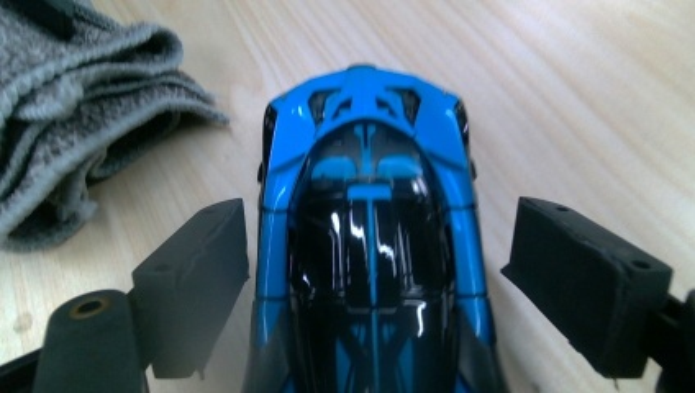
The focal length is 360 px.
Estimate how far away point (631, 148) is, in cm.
13.5
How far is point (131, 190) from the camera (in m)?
0.137
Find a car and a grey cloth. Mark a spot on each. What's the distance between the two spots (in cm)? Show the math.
Car: pixel (372, 321), depth ≈ 8.4 cm
Grey cloth: pixel (97, 94), depth ≈ 11.2 cm
Offset across the image ≈ 10.5 cm
Depth offset = 11.2 − 8.4 = 2.8 cm
Straight-line distance = √(offset across the image² + depth offset²) = √(10.5² + 2.8²) = 10.9 cm
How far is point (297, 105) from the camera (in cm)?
12.1
